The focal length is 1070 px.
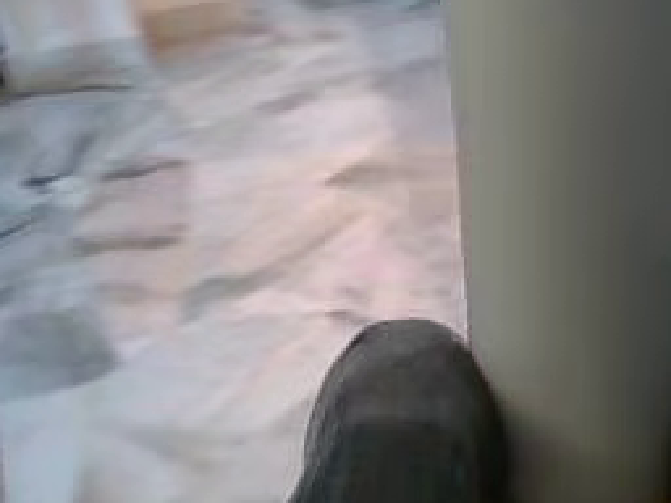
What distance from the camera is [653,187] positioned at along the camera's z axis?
0.263ft

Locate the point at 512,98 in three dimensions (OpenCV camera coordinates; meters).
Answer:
(0.013, -0.011, 0.078)

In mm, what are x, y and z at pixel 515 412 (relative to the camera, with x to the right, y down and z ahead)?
(15, 14, 90)

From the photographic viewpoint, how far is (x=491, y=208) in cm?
8.4

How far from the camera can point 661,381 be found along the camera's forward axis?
87mm

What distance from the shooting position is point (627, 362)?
3.35 inches

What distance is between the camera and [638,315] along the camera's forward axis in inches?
3.31

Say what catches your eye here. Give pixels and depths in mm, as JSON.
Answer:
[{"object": "broom handle", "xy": [577, 216], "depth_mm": 81}]

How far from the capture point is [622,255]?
82 millimetres

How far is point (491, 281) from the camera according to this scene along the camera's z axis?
0.088 meters

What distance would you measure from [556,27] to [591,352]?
1.04 inches

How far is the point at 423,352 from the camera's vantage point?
9.1 centimetres
